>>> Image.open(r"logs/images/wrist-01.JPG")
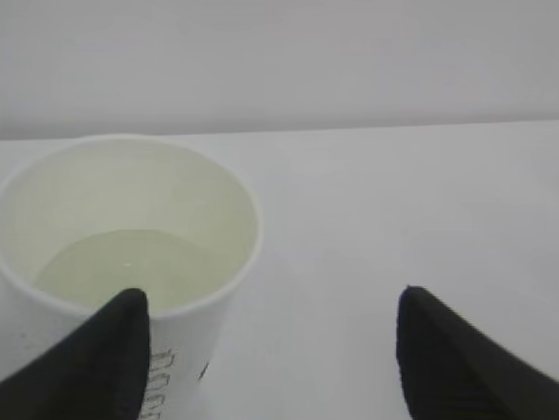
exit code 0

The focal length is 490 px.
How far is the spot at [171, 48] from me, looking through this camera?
38.6 cm
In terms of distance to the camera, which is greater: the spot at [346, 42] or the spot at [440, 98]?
the spot at [440, 98]
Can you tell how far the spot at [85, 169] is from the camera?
16.8 cm
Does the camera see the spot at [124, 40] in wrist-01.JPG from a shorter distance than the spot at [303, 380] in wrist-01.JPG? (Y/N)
N
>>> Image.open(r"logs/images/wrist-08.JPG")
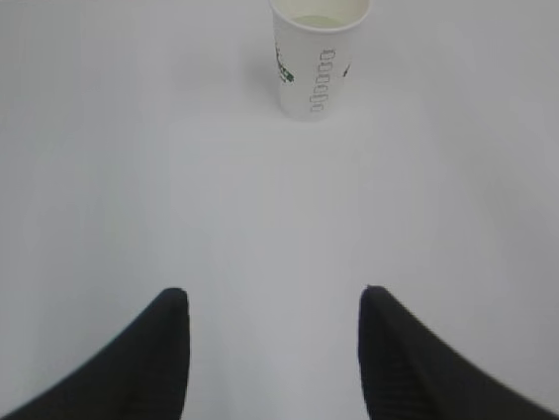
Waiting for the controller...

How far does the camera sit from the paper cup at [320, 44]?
38.7 cm
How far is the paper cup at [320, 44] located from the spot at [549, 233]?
24.8 cm
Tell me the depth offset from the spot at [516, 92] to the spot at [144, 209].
-9.3 cm
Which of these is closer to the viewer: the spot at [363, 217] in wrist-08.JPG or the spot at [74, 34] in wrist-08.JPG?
the spot at [363, 217] in wrist-08.JPG
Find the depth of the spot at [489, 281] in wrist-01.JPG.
34.9 cm
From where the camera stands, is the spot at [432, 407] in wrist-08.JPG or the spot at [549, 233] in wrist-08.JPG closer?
the spot at [432, 407] in wrist-08.JPG
